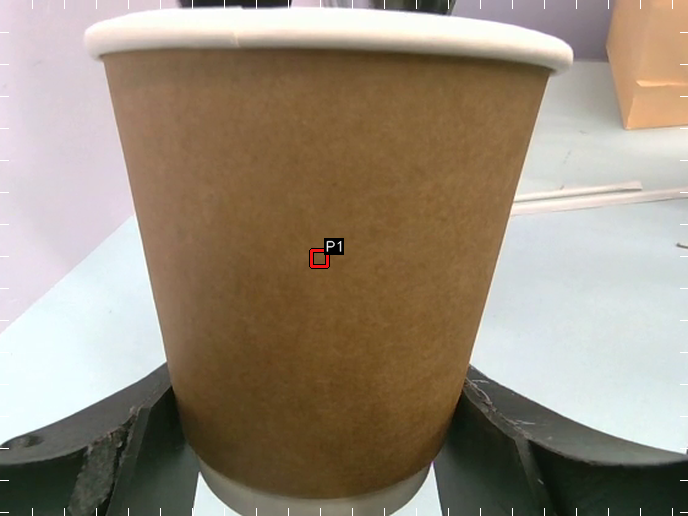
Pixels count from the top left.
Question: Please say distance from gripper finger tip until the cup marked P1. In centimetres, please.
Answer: The gap is 8.4 centimetres.

